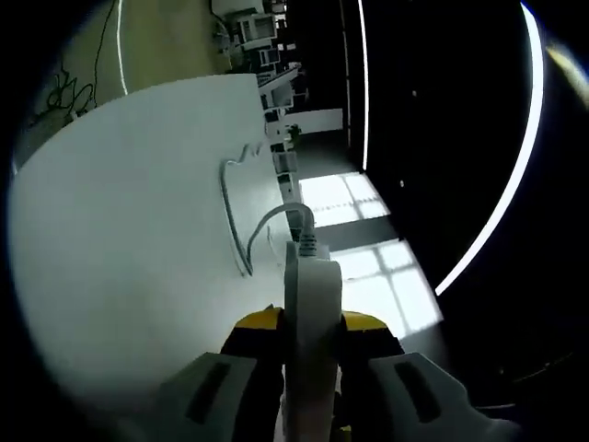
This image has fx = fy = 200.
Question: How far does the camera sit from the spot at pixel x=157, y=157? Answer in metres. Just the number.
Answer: 0.104

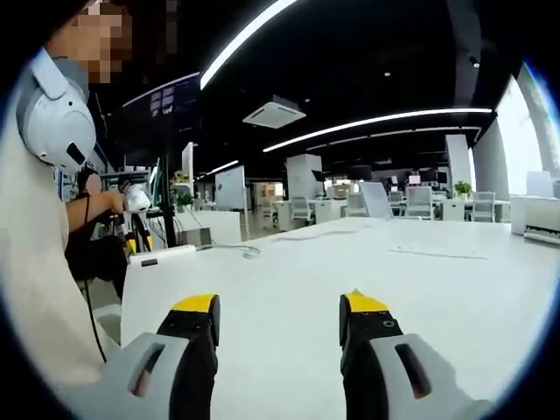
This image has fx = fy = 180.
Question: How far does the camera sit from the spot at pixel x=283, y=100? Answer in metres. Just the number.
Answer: 2.766

